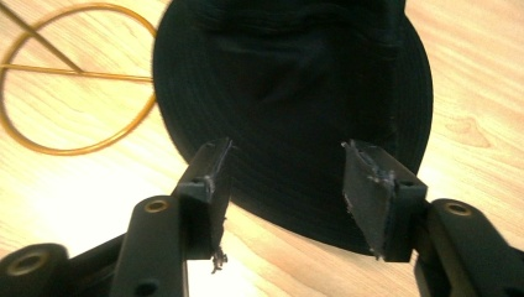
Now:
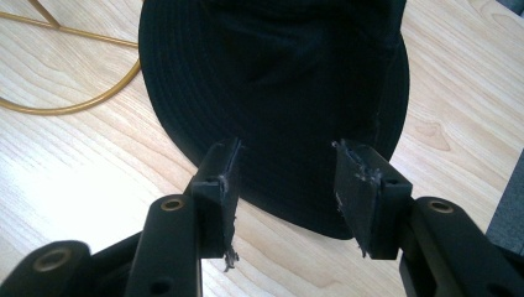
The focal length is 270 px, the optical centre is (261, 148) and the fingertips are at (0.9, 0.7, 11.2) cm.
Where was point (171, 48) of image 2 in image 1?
[181, 77]
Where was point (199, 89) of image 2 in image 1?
[211, 112]
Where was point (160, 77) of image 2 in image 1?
[174, 105]
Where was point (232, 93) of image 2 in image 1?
[244, 112]
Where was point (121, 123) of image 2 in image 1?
[142, 155]
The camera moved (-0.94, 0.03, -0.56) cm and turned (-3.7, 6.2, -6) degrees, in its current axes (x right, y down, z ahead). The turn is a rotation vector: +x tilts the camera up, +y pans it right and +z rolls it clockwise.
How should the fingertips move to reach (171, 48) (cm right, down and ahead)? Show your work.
In image 1: (181, 77)
Lens distortion: small, but the point shifts too little to triangulate reliably
Depth ≈ 23.1 cm
Right of the camera = (x − centre x) × depth ÷ focal length = (171 − 261) × 23.1 ÷ 270 = -7.7 cm
Down from the camera = (y − centre y) × depth ÷ focal length = (48 − 148) × 23.1 ÷ 270 = -8.6 cm
Offset = (right, down, depth) − fingertips = (-7.7, -8.6, 23.1) − (0.9, 0.7, 11.2) = (-8.6, -9.3, 11.9) cm
Between the fingers? no
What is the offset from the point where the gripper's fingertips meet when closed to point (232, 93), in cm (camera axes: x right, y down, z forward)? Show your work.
In image 1: (244, 112)
Lens distortion: small
Without the rotation = (244, 112) rotated by (3.7, -6.2, 6) degrees = (219, 90)
Disparity in x = 219 − 232 = -13 px
Pixels from centre = 219 − 261 = -42 px
Depth = (focal length × move right − pixels from centre × move ahead) ÷ disparity = (270 × (-0.94) − (-42) × (-0.56)) ÷ (-13) = (-253.8 − 23.52) ÷ (-13) = -277.32 ÷ (-13) = 21.3 cm
Right of the camera = (x − centre x) × depth ÷ focal length = (232 − 261) × 21.3 ÷ 270 = -2.3 cm
Down from the camera = (y − centre y) × depth ÷ focal length = (93 − 148) × 21.3 ÷ 270 = -4.3 cm
Offset = (right, down, depth) − fingertips = (-2.3, -4.3, 21.3) − (0.9, 0.7, 11.2) = (-3.2, -5.0, 10.1) cm
Between the fingers? no
